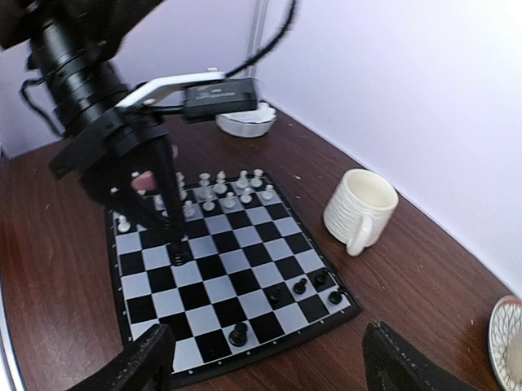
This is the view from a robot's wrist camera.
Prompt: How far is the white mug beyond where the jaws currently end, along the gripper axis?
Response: 26.7 cm

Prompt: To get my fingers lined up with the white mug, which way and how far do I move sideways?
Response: 13.0 cm to the right

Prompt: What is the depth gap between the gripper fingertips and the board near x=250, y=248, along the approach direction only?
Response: 23.8 cm

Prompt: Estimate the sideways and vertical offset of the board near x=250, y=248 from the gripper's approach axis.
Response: 2.1 cm to the left / 12.5 cm down

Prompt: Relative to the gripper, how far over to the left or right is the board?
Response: 2.1 cm to the left

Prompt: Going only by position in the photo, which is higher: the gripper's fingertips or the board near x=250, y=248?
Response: the board near x=250, y=248

